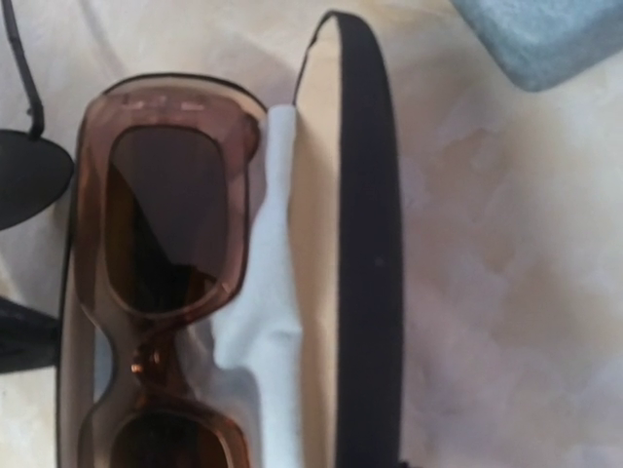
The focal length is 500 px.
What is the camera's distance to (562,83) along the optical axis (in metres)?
0.124

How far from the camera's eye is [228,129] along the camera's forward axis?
0.136 meters

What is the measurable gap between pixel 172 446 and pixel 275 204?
0.070 metres

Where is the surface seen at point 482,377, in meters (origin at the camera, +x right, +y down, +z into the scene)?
(0.046, 0.038, 0.124)

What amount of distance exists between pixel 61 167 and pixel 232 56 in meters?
0.082

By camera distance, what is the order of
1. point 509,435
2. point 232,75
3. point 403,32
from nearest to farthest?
point 509,435 → point 403,32 → point 232,75

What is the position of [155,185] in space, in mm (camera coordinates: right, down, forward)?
(-40, -13, 129)

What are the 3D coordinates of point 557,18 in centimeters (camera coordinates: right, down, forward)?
(5.5, -4.7, 9.6)

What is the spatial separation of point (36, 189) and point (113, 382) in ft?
0.343

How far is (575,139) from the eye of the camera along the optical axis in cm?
12.2

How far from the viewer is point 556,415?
0.115 metres

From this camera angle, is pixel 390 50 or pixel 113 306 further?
pixel 390 50

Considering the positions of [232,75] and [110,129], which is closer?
[110,129]

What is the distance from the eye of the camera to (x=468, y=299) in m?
0.128

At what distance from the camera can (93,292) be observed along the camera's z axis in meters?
0.122

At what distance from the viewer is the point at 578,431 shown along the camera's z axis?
11.2cm

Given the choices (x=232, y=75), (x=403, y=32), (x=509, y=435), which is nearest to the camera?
(x=509, y=435)

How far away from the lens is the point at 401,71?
0.145 m

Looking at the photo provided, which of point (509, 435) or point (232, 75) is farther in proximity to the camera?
point (232, 75)

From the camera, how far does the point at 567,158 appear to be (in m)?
0.123

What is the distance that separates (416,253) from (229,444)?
0.239ft

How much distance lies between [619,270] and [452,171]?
52 millimetres

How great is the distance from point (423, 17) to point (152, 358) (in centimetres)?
12.7
